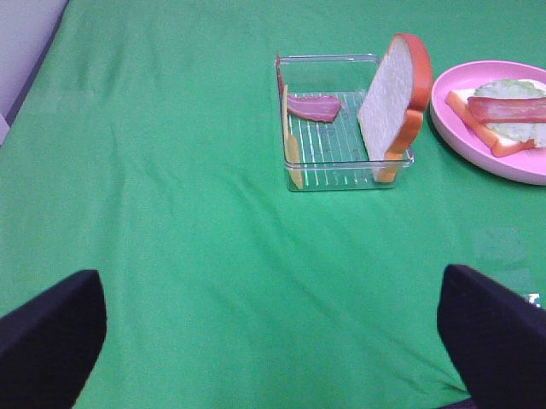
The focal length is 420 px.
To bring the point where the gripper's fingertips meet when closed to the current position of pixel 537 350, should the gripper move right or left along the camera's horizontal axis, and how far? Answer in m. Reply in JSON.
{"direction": "right", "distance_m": 0.051}

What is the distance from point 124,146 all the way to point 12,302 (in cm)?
20.4

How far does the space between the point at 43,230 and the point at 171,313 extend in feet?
0.540

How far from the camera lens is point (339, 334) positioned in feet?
1.191

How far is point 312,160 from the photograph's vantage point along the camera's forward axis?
1.617 ft

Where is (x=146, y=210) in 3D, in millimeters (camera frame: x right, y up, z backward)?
(-132, -26, -444)

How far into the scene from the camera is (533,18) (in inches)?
27.77

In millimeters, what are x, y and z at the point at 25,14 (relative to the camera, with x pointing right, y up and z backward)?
(-341, 239, -589)

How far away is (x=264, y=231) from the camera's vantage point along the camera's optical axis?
42.9 cm

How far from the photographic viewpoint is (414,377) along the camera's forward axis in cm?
34.2

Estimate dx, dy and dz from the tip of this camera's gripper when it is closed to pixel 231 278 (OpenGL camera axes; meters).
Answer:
(-0.037, -0.055, -0.274)

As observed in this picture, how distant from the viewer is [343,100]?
56.3 cm

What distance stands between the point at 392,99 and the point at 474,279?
13.80 inches

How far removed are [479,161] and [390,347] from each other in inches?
9.50

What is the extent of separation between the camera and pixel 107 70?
1.965ft

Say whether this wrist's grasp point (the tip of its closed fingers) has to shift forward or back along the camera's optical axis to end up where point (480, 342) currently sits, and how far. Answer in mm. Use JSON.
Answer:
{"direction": "back", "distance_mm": 19}

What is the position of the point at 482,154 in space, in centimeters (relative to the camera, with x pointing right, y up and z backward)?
(23.1, 3.4, -46.5)

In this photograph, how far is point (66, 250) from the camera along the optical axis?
411 millimetres

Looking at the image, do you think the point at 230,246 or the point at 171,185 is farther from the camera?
the point at 171,185

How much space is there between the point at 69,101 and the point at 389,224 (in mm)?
430

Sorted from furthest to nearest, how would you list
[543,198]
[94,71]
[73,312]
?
[94,71] > [543,198] > [73,312]

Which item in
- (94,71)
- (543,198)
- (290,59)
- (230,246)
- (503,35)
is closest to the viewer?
(230,246)

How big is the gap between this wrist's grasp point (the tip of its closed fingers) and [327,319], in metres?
0.269

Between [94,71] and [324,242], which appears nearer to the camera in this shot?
[324,242]

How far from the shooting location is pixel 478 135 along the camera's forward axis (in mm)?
509

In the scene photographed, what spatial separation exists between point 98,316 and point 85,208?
360 millimetres
